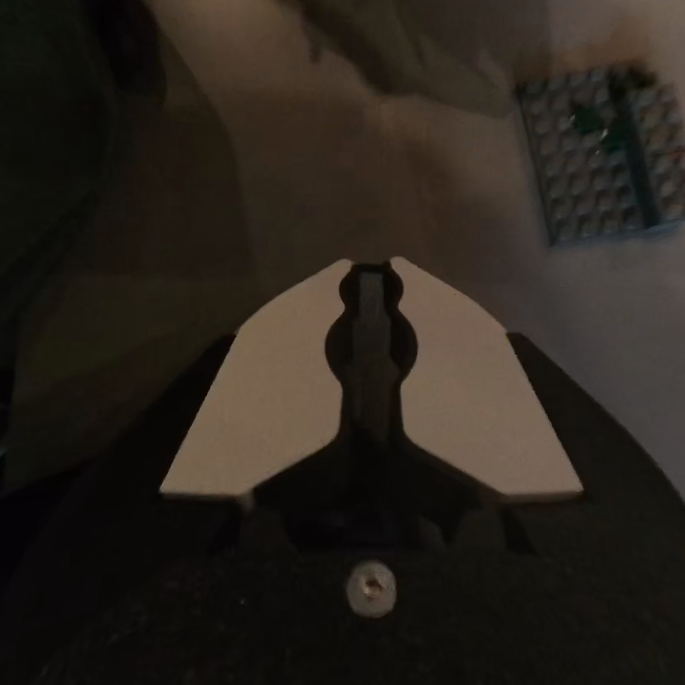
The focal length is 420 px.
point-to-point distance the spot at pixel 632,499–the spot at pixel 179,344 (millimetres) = 151
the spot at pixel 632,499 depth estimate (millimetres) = 63
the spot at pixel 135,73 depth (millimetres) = 170
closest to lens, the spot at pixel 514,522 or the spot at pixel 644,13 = spot at pixel 514,522
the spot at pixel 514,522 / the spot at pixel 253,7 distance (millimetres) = 202
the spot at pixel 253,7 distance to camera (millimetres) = 163
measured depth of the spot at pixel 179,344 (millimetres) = 169
